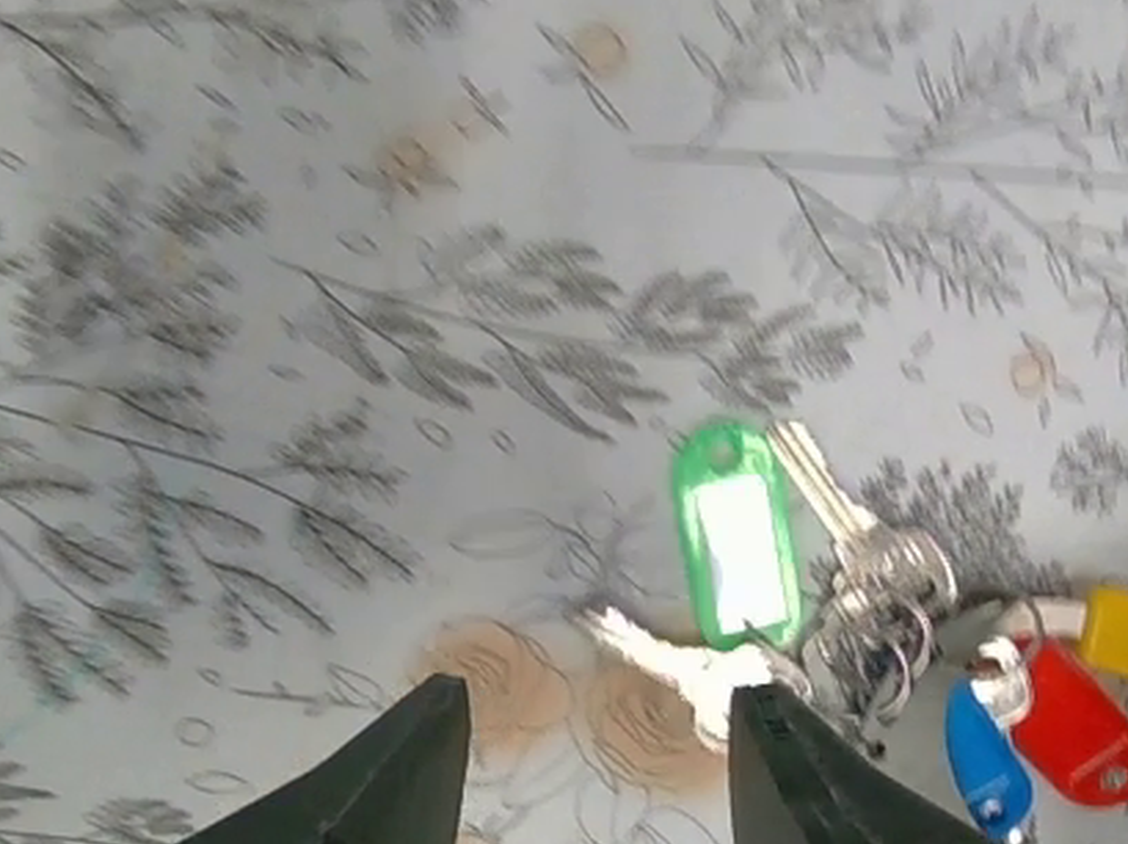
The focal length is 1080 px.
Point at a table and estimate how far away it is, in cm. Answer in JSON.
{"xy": [147, 315], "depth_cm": 19.3}
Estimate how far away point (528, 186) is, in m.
0.199
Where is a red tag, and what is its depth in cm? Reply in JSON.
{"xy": [1082, 732], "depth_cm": 23.2}
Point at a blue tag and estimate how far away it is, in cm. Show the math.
Location: (985, 765)
Edge pixels: (954, 779), (1013, 749)
Size in the image = sqrt((1013 - 954)^2 + (779 - 749)^2) = 66 px
Actual size: about 1.5 cm
Distance from the camera = focal length * actual size / size in the image = 1080 * 1.5 / 66 = 24.5 cm
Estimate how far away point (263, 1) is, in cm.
18.6
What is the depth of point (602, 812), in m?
0.225
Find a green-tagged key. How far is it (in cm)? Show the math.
Location: (729, 536)
Edge pixels: (720, 422), (751, 640)
Size in the image = sqrt((751 - 720)^2 + (640 - 422)^2) = 220 px
Actual size: about 4.5 cm
Distance from the camera = focal length * actual size / size in the image = 1080 * 4.5 / 220 = 22.1 cm
